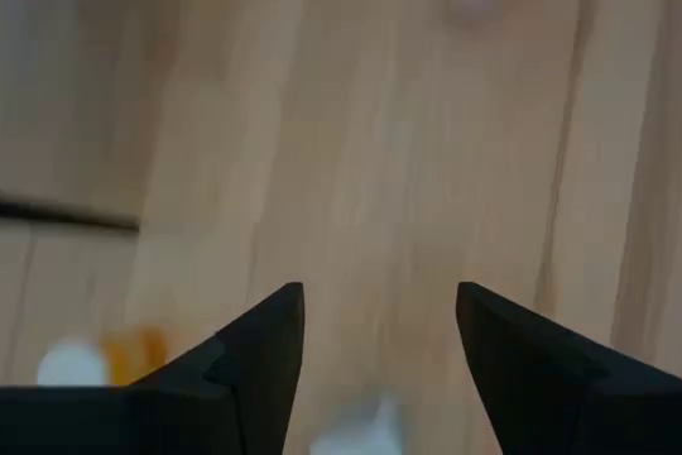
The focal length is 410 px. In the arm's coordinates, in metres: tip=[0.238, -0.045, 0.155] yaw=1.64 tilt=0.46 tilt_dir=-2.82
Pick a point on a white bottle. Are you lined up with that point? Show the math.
White bottle: at (354, 435)
Spot straight below the gripper: (391, 284)
Gap right in the image ≈ -0.025 m
Gap up in the image ≈ -0.097 m
Image right, in the arm's axes = (cos(yaw), sin(yaw)) = (cos(1.64), sin(1.64)) = (-0.069, 0.998)
Image up, in the arm's axes = (-sin(yaw), cos(yaw)) = (-0.998, -0.069)
Move = gap right × image right + gap up × image up = -0.025 × (-0.069, 0.998) + (-0.097) × (-0.998, -0.069) = (0.099, -0.018) m
Goal = tip + move = (0.238, -0.045) + (0.099, -0.018) = (0.337, -0.063) m
Length of the move = √(0.099² + (-0.018)²) = 0.101 m
Lined up (within 0.02 m)? 0.101 ≥ 0.02, so no
